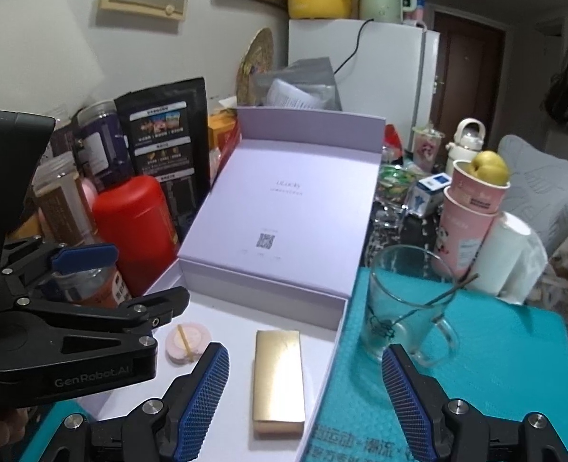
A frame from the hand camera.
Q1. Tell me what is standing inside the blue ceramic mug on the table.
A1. The mug is clear glass rather than blue ceramic, and a thin dark stick-like utensil is standing in it.

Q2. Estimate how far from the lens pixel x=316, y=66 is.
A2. 20.5 inches.

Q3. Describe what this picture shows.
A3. A gripper reaches over a cluttered table with an open pale box holding a gold block and a small round pink item, next to a glass mug, with jars, stacked pink buckets and a white fridge behind.

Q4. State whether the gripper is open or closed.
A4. It is open.

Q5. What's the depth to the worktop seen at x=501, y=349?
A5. 10.6 inches.

